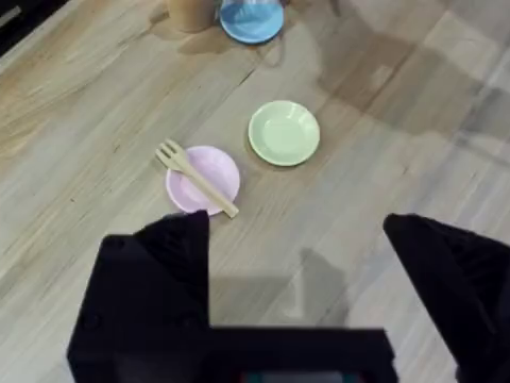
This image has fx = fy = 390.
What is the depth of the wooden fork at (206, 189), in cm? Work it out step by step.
Real span ~ 11.2 cm
Endpoints: (160, 144), (233, 216)
Span in the image = sqrt((233 - 160)**2 + (216 - 144)**2) = 103 px
Depth = focal length * real span / span in the image = 390 * 11.2 / 103 = 42.4 cm
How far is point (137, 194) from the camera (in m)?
0.420
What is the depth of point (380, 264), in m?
0.401
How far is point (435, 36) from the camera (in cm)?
48.4
